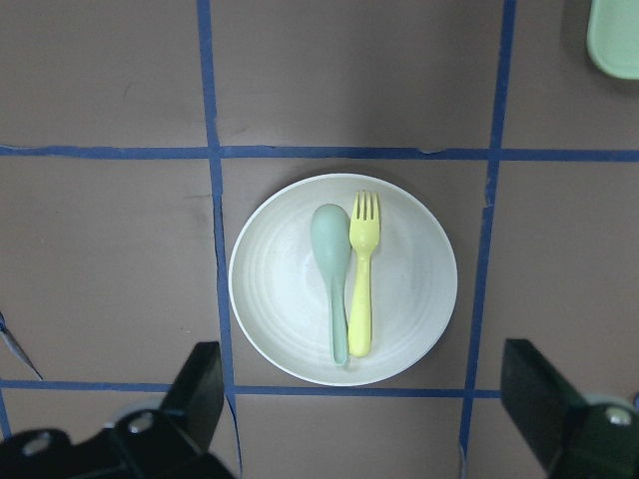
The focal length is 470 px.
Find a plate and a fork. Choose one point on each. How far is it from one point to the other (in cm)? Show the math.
Plate: at (276, 286), depth ≈ 42.6 cm
Fork: at (364, 219), depth ≈ 39.6 cm
Gap across the image ≈ 9.9 cm
Depth gap = 42.6 - 39.6 = 3.0 cm
Straight-line distance = √(gap across the image² + depth gap²) = √(9.9² + 3.0²) = 10.3 cm
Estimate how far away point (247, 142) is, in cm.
39.2
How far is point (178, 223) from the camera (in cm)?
41.4
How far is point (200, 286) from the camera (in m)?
0.432
